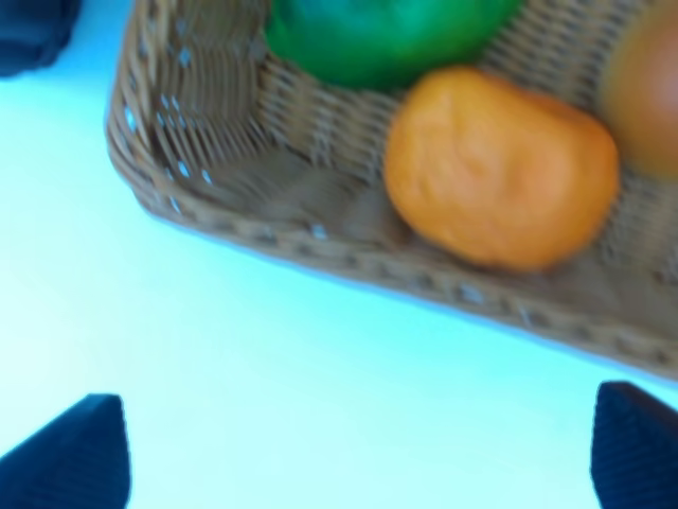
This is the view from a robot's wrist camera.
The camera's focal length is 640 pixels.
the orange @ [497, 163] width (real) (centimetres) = 7.4
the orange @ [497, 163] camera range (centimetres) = 19.5
